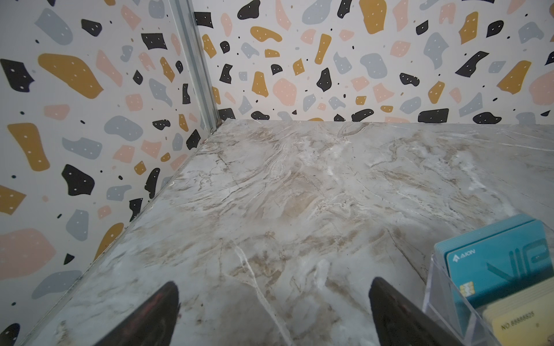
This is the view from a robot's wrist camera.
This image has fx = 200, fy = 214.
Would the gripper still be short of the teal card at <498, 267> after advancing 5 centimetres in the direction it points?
no
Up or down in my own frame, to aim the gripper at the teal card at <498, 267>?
Move the gripper down.
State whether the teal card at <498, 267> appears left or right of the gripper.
For the teal card at <498, 267>, it's right.
